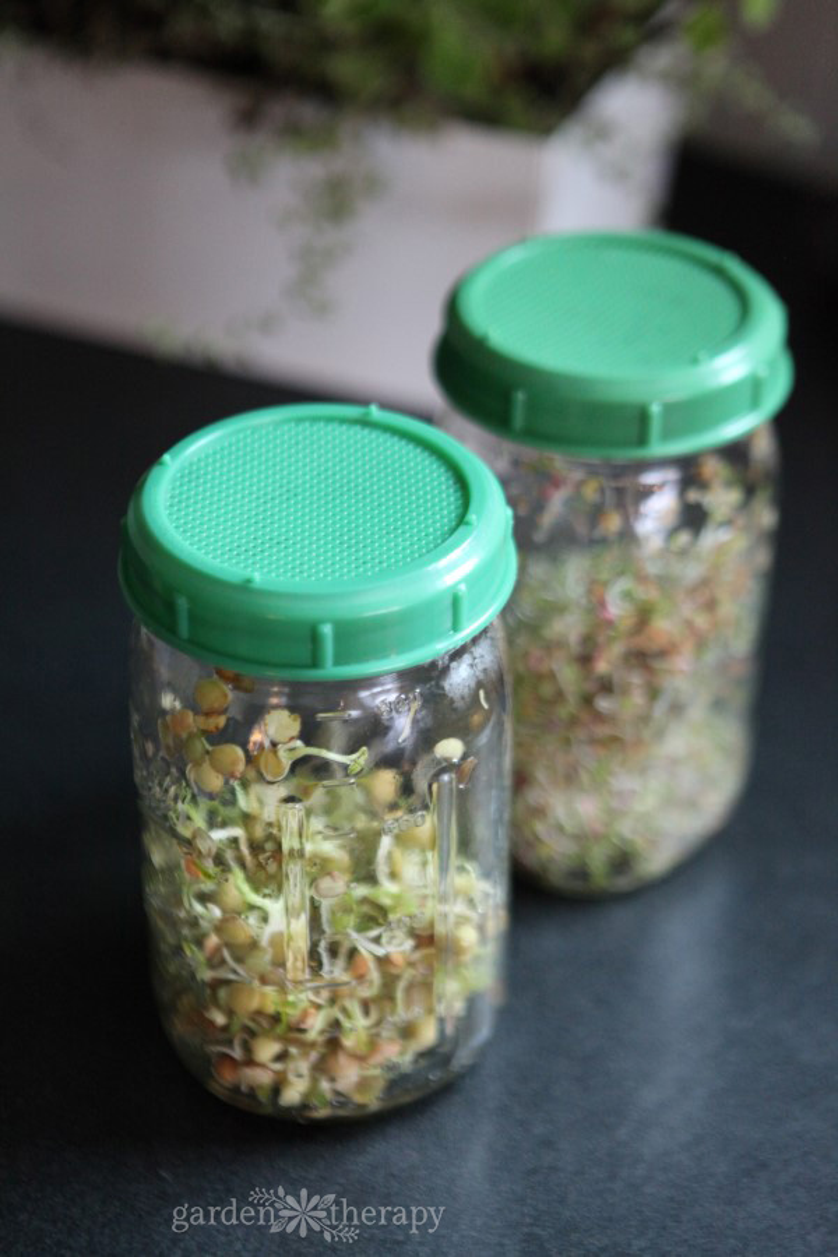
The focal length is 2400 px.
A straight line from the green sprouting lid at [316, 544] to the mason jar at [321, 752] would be 5.5 cm long.
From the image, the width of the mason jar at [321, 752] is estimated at 9.5 cm.
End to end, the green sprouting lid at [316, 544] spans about 9.6 cm.
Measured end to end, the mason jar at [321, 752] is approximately 18.4 cm.
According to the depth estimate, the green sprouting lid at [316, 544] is 59.4 cm from the camera.
